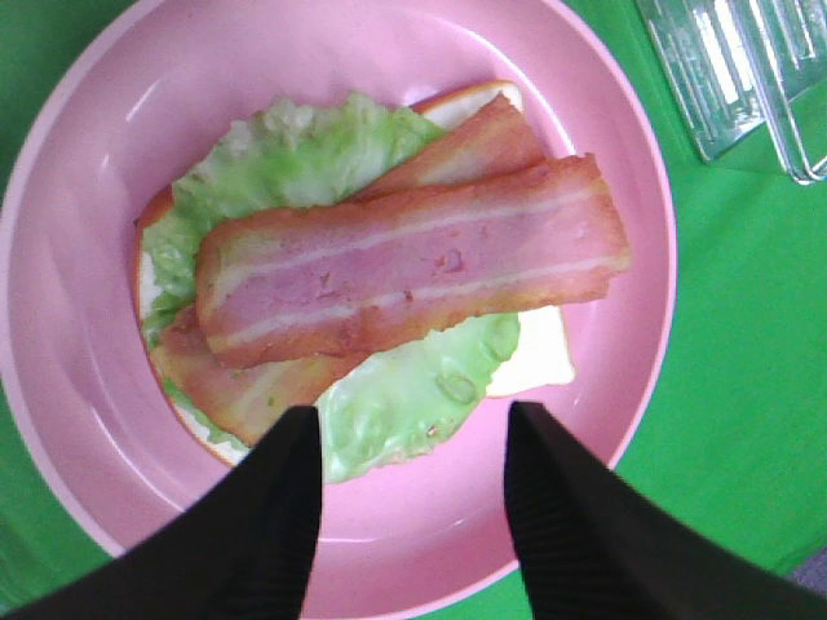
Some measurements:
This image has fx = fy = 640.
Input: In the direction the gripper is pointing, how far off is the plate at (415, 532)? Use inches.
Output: 3.0
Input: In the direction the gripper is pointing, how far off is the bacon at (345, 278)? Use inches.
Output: 2.7
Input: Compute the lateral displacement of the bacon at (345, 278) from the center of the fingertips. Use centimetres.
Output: left 1.8
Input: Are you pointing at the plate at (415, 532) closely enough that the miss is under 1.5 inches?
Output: No.
